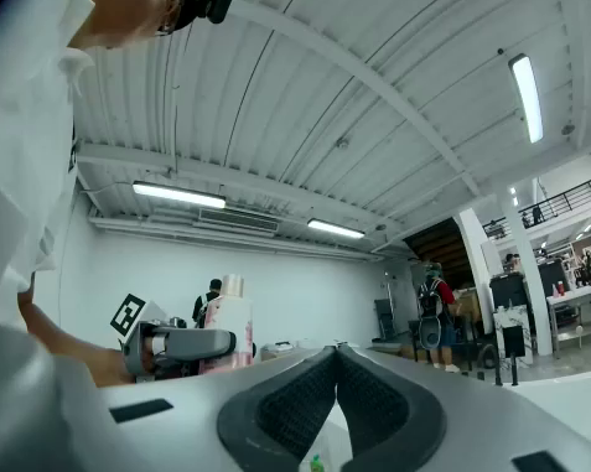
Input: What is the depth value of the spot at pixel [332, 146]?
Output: 2.02 m or so.
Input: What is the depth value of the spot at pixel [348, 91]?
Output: 1.42 m or so.
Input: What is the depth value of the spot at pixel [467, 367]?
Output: 1.63 m or so.
